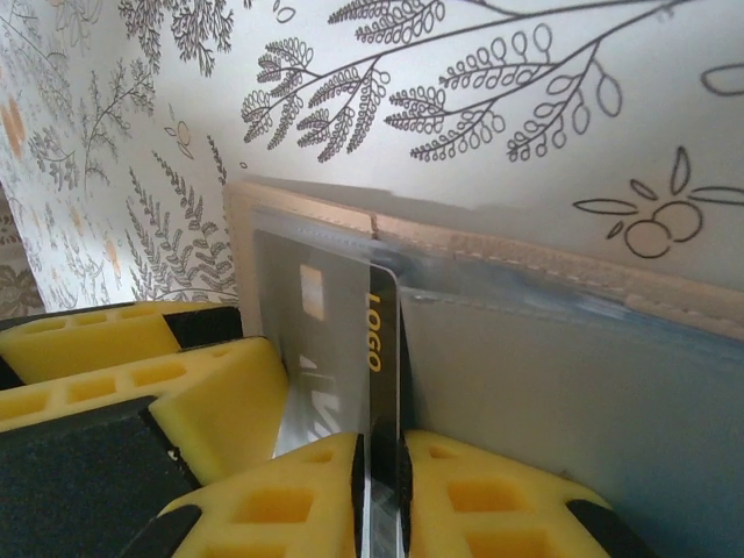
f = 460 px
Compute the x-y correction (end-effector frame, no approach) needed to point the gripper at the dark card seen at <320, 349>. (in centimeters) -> 1.4 to the left; 1.2 up
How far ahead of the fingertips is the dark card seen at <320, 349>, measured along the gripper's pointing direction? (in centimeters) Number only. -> 2.0
